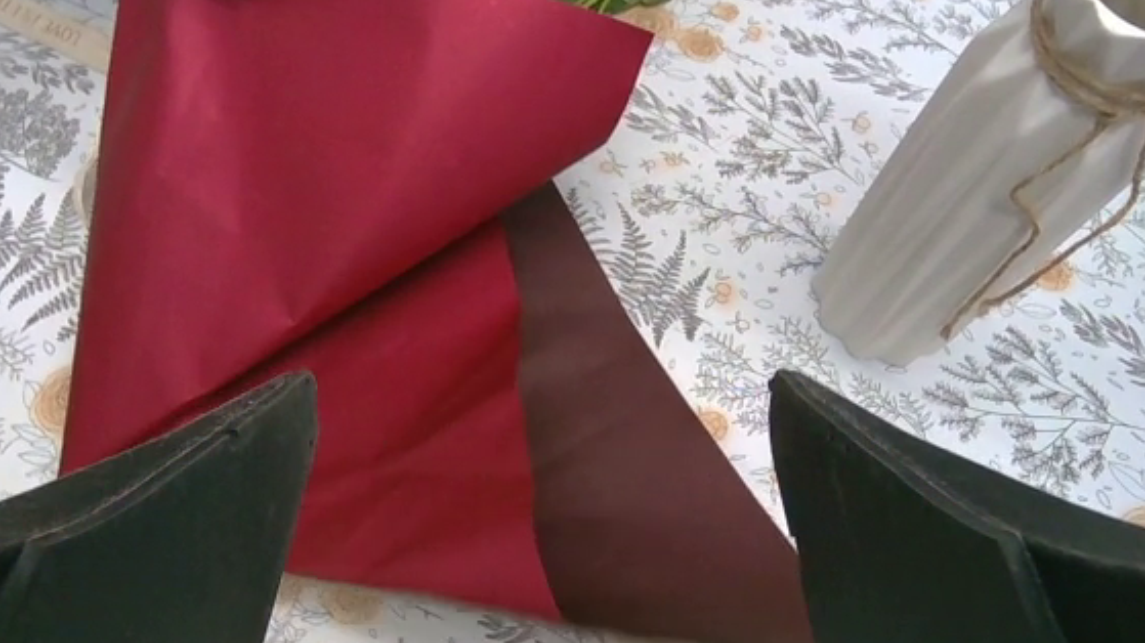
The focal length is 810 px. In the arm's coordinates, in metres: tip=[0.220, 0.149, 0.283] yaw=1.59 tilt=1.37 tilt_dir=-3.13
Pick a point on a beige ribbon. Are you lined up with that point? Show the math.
Beige ribbon: pixel (1113, 103)
Going straight down, the gripper lands at: (537, 588)
Offset right in the image: about 0.187 m
Offset up in the image: about 0.124 m
Image right, in the arm's axes = (cos(yaw), sin(yaw)) = (cos(1.59), sin(1.59)) = (-0.019, 1.000)
Image up, in the arm's axes = (-sin(yaw), cos(yaw)) = (-1.000, -0.019)
Move = offset right * image right + offset up * image up = 0.187 * (-0.019, 1.000) + 0.124 * (-1.000, -0.019) = (-0.128, 0.185) m
Target = tip + move = (0.220, 0.149) + (-0.128, 0.185) = (0.092, 0.334) m
Distance to move = sqrt((-0.128)^2 + 0.185^2) = 0.225 m
Lined up (within 0.02 m)? 0.225 >= 0.02, so no
